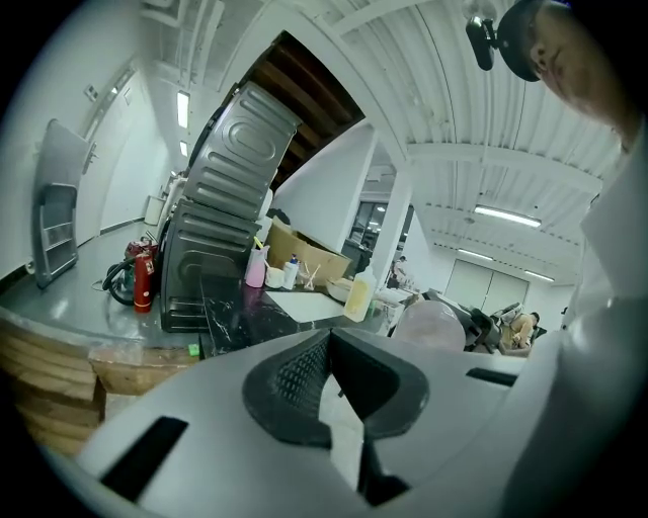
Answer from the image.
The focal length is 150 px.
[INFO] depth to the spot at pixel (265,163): 0.87 meters
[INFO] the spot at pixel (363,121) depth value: 1.55 meters
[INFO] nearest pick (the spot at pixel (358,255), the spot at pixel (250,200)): the spot at pixel (250,200)
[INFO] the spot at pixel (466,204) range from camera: 2.46 meters
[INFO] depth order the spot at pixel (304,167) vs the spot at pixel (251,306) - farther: the spot at pixel (304,167)
